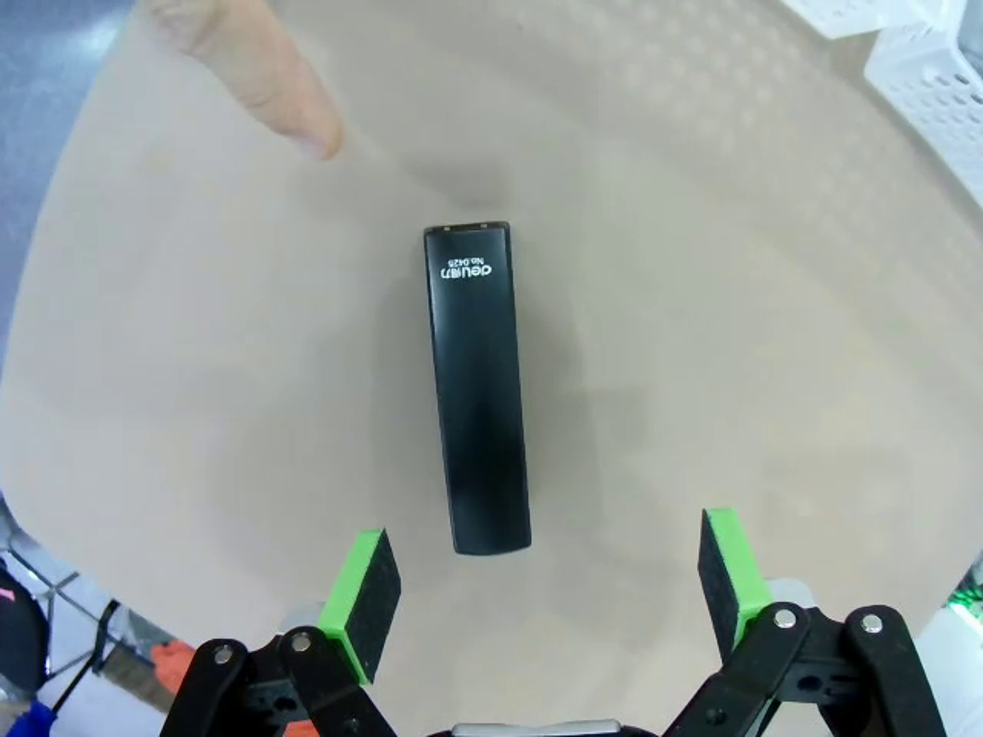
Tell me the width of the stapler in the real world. 27 millimetres
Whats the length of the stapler 112 millimetres
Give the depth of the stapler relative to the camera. 180 millimetres
